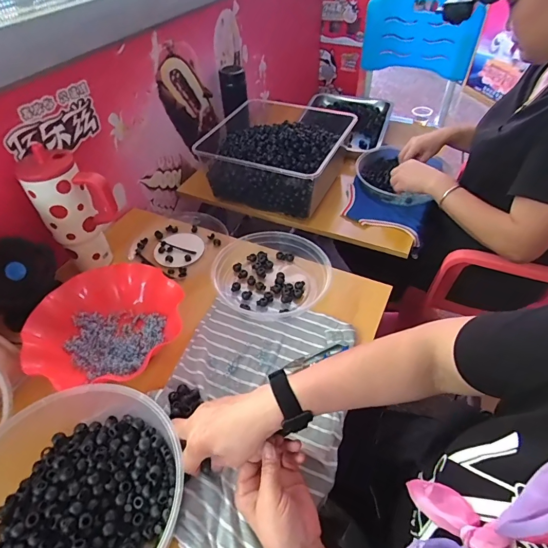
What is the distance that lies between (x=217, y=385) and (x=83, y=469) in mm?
189

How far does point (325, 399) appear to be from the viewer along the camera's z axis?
41.8 cm

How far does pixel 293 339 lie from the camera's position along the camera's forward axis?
1.970ft

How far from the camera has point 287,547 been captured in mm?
374

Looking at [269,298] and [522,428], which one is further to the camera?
[269,298]

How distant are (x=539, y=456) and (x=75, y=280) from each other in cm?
63.2

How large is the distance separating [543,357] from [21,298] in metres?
0.715

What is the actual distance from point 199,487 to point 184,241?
0.459 meters

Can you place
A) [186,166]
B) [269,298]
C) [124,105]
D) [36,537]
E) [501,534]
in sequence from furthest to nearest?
[186,166]
[124,105]
[269,298]
[36,537]
[501,534]

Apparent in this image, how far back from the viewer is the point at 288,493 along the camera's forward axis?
0.409m

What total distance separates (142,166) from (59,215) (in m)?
0.302

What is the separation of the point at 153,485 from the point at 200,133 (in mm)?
867

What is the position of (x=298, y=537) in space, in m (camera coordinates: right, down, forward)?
(0.025, 0.267, 0.381)

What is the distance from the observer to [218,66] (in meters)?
1.035

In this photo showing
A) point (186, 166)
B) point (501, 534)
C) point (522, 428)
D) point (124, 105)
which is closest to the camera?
point (501, 534)

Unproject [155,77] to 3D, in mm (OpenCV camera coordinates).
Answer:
(-256, -426, 817)

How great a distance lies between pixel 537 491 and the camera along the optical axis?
22.2cm

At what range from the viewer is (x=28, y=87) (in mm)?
586

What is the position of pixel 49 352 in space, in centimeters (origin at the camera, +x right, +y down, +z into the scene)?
(-33.0, 11.6, 55.5)

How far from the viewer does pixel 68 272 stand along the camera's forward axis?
0.708m

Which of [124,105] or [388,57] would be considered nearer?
[124,105]

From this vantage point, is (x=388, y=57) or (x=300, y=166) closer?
(x=300, y=166)

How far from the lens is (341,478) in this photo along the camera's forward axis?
1.776 ft
